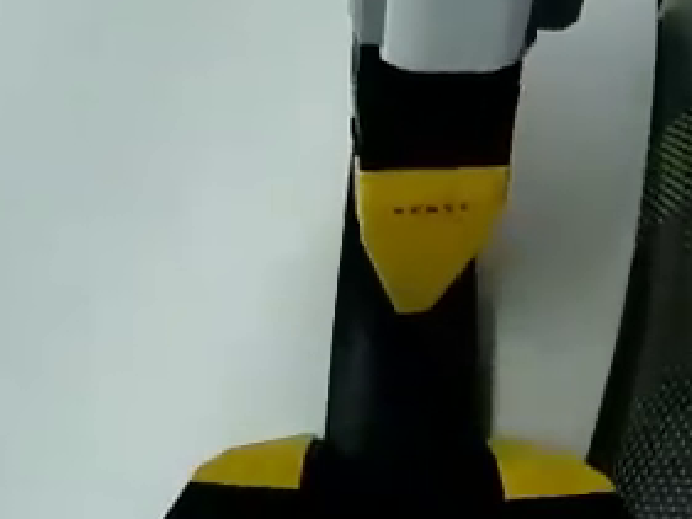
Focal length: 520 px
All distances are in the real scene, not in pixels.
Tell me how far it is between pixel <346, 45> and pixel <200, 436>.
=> around 154 millimeters
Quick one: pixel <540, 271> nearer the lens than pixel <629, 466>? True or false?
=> false
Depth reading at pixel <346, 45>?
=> around 197 millimeters
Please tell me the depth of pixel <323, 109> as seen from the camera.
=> around 183 millimeters
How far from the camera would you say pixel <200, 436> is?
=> around 137 millimeters
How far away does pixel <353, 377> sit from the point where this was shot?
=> around 128 millimeters
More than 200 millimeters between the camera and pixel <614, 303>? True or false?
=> false
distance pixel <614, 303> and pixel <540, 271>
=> around 25 millimeters
